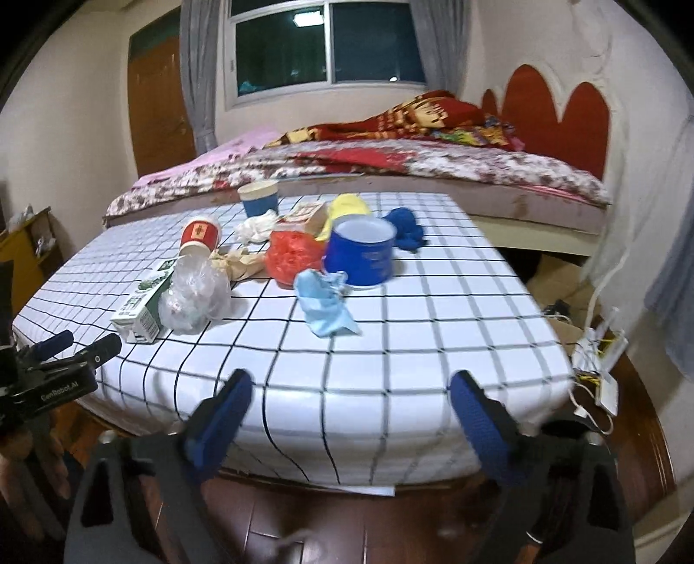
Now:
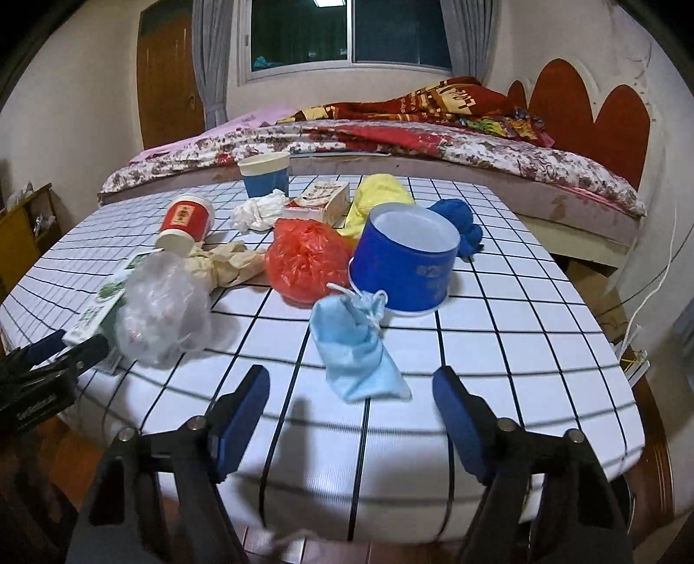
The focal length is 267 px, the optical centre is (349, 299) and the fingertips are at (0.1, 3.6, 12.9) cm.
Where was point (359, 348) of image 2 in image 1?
[324, 300]
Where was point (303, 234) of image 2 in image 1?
[290, 239]
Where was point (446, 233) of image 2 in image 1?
[385, 230]
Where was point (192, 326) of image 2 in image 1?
[218, 301]
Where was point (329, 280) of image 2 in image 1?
[308, 267]
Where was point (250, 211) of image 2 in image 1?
[249, 227]
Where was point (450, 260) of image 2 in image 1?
[388, 248]
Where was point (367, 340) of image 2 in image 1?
[330, 297]
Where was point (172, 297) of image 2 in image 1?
[205, 281]
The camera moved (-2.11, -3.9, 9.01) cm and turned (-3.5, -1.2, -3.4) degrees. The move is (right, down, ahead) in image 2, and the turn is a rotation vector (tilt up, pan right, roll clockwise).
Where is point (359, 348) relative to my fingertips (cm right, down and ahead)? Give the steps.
In image 1: (324, 300)
Lens distortion: small
With the camera's turn undone = (324, 300) rotated by (3.5, 1.2, 3.4) degrees = (330, 282)
Disparity in y = 282 - 348 = -66 px
Pixels from centre = 282 - 299 = -17 px
Depth = (focal length * move down - pixels from centre * move ahead) / disparity = (267 * (-3.9) - (-17) * 9.01) / (-66) = (-1041.3 - (-153.17)) / (-66) = -888.13 / (-66) = 13.5 cm
Right of the camera = (x - centre x) * depth / focal length = (359 - 349) * 13.5 / 267 = 0.5 cm
Down from the camera = (y - centre y) * depth / focal length = (348 - 299) * 13.5 / 267 = 2.5 cm
From the fingertips = (right, down, depth) - fingertips = (0.5, 2.5, 13.5) - (0.1, 3.6, 12.9) = (0.4, -1.1, 0.6) cm
Would closing now pinch that exact spot? maybe
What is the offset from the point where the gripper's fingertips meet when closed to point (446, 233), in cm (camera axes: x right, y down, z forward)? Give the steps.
In image 1: (385, 230)
Lens distortion: too large to triangulate
Depth by eye ~ 17.7 cm
Right of the camera ~ 6.9 cm
Down from the camera ~ -4.7 cm
From the fingertips = (right, down, depth) - fingertips = (6.9, -4.7, 17.7) - (0.1, 3.6, 12.9) = (6.8, -8.3, 4.8) cm
Would closing now pinch that exact spot? no
